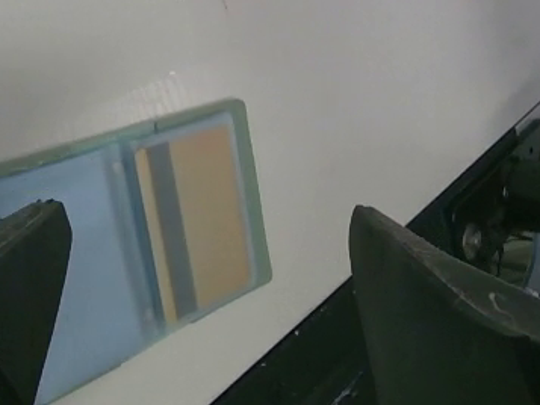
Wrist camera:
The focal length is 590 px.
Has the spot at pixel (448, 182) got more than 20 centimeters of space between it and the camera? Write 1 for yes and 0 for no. 1
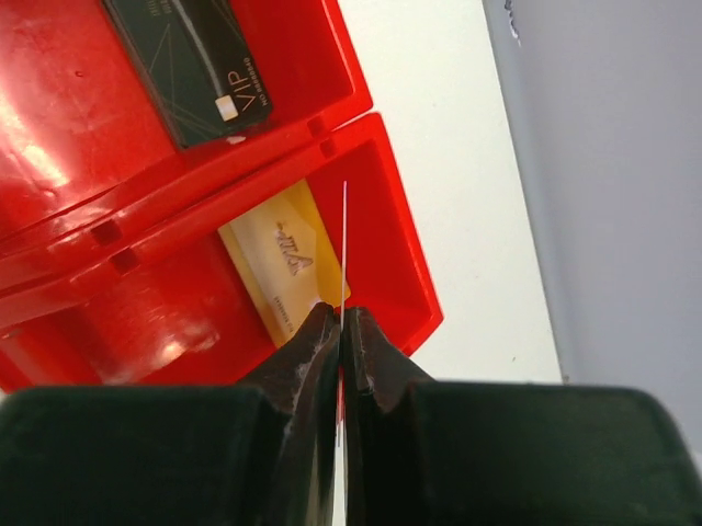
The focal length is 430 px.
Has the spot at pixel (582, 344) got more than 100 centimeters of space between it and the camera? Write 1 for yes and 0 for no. 0
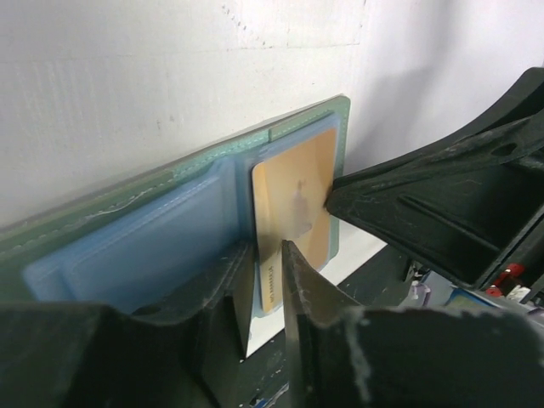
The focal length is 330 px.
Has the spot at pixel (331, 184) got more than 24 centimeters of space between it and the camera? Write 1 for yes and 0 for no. 0
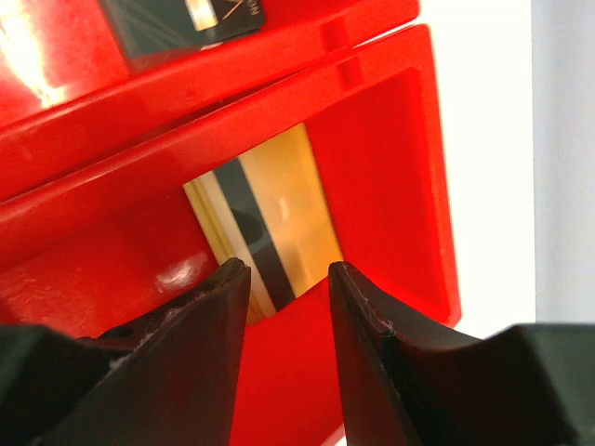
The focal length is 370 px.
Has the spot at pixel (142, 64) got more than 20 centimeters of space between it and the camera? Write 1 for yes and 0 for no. 0
